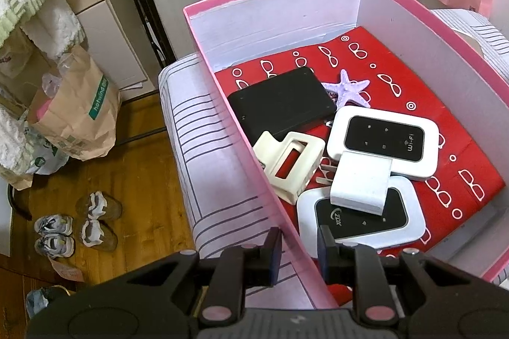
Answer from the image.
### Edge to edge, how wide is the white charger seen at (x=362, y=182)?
1.6in.

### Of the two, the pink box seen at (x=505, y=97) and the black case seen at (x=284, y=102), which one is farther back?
The black case.

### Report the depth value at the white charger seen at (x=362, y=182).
7.9in.

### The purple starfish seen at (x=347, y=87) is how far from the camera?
10.7in.

